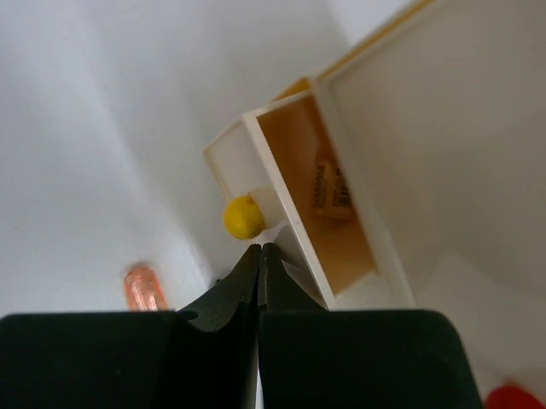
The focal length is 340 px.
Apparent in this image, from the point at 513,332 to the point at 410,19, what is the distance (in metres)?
0.080

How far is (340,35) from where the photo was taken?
30.2 cm

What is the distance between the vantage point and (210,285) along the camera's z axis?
259mm

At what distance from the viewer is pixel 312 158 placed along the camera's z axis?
0.133m

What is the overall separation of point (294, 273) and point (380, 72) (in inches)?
2.99

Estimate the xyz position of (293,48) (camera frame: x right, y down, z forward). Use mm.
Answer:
(16, -135, 285)

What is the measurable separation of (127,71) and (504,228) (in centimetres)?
24.6

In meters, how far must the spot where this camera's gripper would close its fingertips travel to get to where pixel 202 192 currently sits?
0.122

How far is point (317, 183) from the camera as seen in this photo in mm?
135

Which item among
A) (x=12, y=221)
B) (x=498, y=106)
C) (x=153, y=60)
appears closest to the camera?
(x=498, y=106)

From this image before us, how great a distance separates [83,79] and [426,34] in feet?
0.754

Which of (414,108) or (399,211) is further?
(399,211)

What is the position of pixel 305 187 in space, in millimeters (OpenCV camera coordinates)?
(13, -8, 136)

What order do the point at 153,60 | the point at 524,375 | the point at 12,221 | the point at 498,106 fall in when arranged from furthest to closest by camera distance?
the point at 153,60 → the point at 12,221 → the point at 524,375 → the point at 498,106

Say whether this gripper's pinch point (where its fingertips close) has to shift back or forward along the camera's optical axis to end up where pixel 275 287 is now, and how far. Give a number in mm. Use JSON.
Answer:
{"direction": "back", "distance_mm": 56}

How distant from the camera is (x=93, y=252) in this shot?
0.229 metres

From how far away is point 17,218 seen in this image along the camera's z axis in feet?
0.696

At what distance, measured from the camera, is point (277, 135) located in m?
0.128

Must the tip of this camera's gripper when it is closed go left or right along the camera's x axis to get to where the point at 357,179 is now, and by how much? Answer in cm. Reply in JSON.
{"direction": "right", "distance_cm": 3.3}

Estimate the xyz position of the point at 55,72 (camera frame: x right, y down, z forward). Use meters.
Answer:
(-0.145, -0.088, 0.219)

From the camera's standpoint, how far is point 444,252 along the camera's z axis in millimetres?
93

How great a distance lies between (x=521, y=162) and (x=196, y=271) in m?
0.227

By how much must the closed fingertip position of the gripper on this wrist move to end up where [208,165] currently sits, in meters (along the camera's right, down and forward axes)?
(-0.043, -0.049, 0.099)

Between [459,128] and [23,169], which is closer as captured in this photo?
[459,128]

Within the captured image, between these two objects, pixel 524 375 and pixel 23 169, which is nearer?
pixel 524 375

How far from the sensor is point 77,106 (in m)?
0.224

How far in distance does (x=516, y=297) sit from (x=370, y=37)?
72 mm
